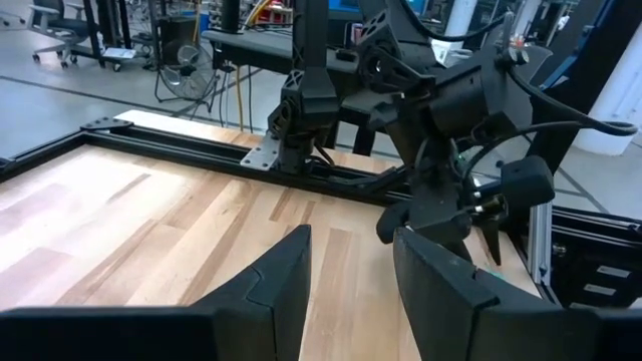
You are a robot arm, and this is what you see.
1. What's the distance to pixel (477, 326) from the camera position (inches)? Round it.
2 inches.
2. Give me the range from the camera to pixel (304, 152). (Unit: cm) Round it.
52 centimetres.
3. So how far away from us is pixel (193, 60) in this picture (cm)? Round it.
331 centimetres.
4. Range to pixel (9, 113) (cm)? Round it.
251 centimetres.
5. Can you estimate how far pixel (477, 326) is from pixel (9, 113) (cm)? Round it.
353 centimetres.
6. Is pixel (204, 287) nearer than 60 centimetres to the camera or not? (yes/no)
Yes.
